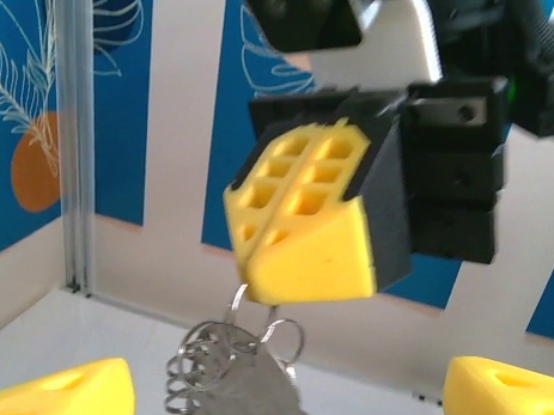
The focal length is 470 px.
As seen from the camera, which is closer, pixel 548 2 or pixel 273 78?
pixel 548 2

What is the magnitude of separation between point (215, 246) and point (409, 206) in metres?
0.649

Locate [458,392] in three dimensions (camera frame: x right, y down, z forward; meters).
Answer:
(0.034, 0.035, 0.087)

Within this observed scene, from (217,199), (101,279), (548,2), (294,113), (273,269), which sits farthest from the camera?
(101,279)

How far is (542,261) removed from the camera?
0.673 meters

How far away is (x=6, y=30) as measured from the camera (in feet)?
2.020

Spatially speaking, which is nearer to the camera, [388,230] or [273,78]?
[388,230]

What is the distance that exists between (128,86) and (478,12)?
24.64 inches

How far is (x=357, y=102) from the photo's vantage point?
169 millimetres

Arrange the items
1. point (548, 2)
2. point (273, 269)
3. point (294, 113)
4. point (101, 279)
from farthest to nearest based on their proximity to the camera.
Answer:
point (101, 279)
point (548, 2)
point (294, 113)
point (273, 269)

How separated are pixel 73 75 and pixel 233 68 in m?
0.259

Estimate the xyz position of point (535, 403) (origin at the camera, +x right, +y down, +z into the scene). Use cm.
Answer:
(3.9, 3.0, 7.0)

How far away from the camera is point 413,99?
177 millimetres

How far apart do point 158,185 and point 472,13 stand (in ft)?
2.130

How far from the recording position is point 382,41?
17.4cm

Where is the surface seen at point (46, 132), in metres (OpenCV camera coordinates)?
(-0.363, -0.118, 0.738)

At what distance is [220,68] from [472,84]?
57.4cm

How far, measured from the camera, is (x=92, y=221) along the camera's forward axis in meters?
0.857

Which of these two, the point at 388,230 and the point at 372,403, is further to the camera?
the point at 372,403

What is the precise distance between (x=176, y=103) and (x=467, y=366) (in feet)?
2.305

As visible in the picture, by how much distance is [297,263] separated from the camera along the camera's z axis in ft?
0.444

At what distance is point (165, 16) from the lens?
27.01 inches

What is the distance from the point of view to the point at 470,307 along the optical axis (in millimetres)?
729
